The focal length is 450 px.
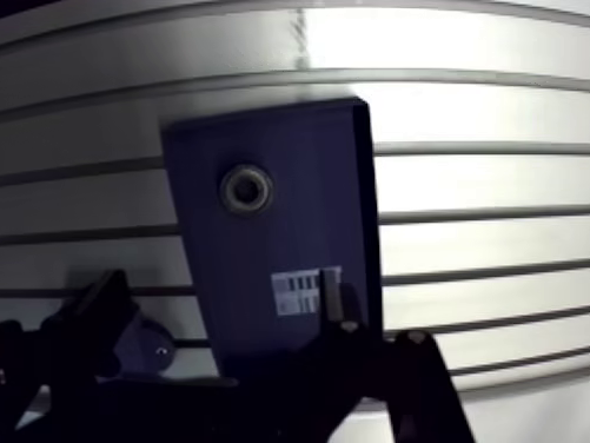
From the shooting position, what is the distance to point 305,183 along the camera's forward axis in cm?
29.7

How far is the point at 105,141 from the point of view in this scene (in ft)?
0.953

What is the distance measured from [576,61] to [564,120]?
0.046 meters

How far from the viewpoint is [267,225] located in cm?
30.8

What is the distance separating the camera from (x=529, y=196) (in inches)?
12.05

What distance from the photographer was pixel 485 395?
1.216 feet

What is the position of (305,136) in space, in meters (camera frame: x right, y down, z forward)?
(0.007, -0.055, 0.286)

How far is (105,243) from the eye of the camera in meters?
0.319

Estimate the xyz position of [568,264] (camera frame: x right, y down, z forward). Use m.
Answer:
(0.232, 0.035, 0.332)

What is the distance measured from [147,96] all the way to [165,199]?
0.240ft

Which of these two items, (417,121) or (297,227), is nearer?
(417,121)

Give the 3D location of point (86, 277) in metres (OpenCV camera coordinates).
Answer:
(-0.165, 0.043, 0.328)

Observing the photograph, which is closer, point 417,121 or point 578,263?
point 417,121

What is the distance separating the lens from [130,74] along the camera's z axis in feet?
0.899

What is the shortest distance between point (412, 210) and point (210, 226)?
0.463 feet

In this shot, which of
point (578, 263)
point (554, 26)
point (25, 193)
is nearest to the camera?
point (554, 26)

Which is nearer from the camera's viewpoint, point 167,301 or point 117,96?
point 117,96

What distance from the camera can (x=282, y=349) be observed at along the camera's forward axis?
344mm

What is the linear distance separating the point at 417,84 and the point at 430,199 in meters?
0.081

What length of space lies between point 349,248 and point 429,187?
7.0 cm

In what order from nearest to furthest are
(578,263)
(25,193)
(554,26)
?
1. (554,26)
2. (25,193)
3. (578,263)

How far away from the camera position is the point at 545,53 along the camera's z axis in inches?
10.54

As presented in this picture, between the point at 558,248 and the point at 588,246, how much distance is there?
32 millimetres
